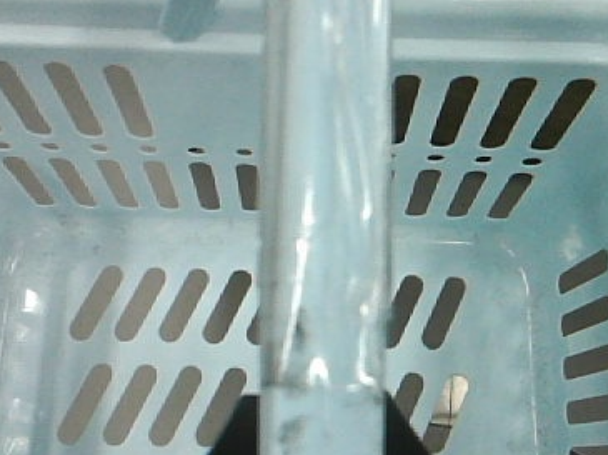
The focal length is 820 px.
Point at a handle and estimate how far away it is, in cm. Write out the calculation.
Pixel: (325, 127)
Opposite edges: (261, 275), (388, 277)
Apparent size = √((388 - 261)² + (277 - 275)²) = 127 px
Actual size ≈ 1.5 cm
Distance = focal length · actual size / apparent size = 820 · 1.5 / 127 = 9.7 cm
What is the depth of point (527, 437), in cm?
32.4
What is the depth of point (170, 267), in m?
0.344
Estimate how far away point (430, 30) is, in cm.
22.3
